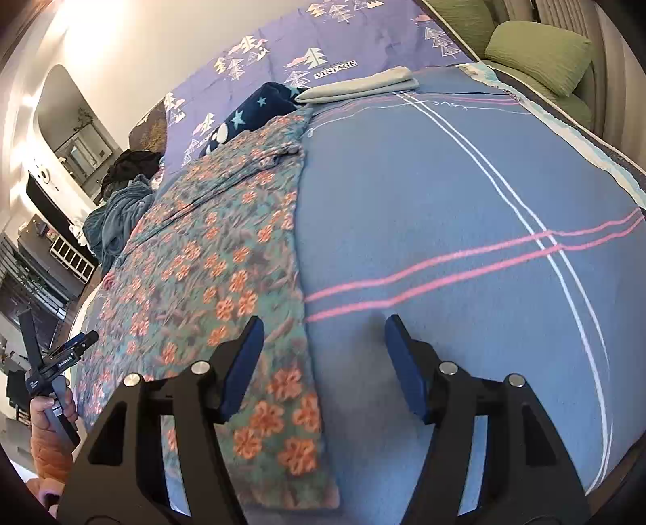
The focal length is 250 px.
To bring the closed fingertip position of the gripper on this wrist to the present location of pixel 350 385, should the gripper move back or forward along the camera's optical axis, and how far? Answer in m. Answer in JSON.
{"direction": "back", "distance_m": 0.021}

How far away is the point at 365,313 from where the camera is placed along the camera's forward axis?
0.429ft

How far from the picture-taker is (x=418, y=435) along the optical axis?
0.082m

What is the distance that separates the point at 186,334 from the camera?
0.548ft

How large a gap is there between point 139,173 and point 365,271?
1.485 metres

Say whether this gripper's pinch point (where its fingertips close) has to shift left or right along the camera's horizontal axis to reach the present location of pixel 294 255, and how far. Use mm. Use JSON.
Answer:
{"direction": "left", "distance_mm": 22}

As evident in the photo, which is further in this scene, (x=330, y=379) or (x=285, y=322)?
(x=285, y=322)

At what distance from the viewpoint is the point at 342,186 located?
0.210m

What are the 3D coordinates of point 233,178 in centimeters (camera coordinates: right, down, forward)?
(-12.3, -10.5, 31.0)

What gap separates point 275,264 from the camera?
0.176m

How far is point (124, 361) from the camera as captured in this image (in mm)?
179

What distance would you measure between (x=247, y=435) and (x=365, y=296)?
10.3cm

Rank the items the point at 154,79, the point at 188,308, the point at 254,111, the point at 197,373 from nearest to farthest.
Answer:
the point at 197,373 → the point at 188,308 → the point at 254,111 → the point at 154,79

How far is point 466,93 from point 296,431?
0.529 metres

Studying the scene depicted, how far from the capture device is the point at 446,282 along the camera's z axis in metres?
0.123

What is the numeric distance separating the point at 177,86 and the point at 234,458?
176.7 centimetres

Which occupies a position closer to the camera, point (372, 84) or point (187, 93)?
point (372, 84)

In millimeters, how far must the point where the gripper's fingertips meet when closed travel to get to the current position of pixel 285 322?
27

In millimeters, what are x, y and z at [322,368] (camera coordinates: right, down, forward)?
(-1, 58, 119)

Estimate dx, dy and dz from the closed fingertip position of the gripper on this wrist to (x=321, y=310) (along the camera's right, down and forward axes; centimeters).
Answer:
(-0.2, -0.5, 1.2)

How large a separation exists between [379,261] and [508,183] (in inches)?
5.44

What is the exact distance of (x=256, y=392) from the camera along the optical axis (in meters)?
0.119

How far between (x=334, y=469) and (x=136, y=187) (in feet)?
4.363

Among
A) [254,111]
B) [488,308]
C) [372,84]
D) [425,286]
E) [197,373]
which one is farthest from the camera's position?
[254,111]

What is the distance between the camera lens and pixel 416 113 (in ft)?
0.898

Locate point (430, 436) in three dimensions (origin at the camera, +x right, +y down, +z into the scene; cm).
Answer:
(4.6, 7.8, 7.9)

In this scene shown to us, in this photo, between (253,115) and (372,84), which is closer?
(372,84)
